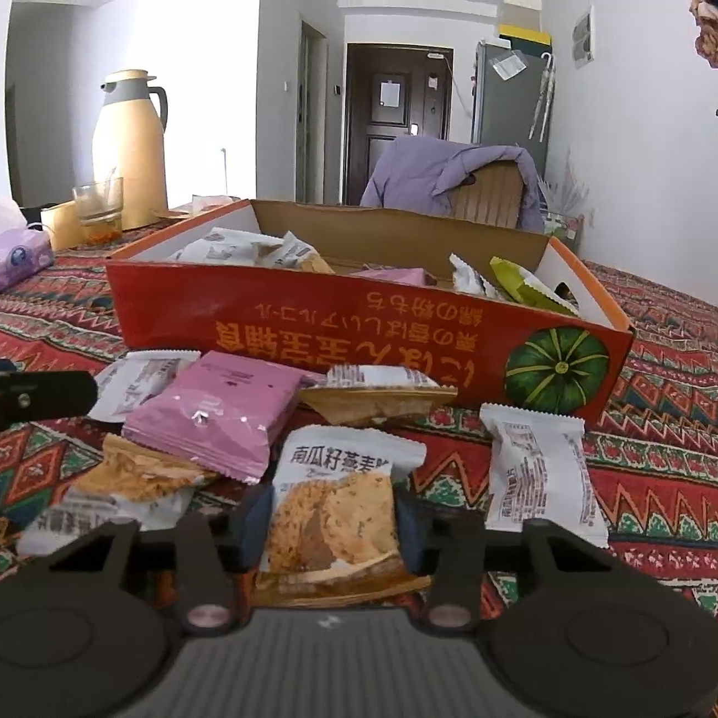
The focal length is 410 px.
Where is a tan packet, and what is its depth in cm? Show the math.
Pixel: (368, 395)
Edges: (378, 365), (378, 425)
Size in pixels = 425 - 365 = 60 px
Actual size ≈ 2.7 cm
Distance from the camera = focal length * actual size / size in pixels = 410 * 2.7 / 60 = 18.4 cm
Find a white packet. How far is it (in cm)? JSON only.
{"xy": [539, 477], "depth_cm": 16.2}
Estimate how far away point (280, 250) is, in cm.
29.1
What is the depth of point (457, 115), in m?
3.564
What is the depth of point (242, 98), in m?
2.186
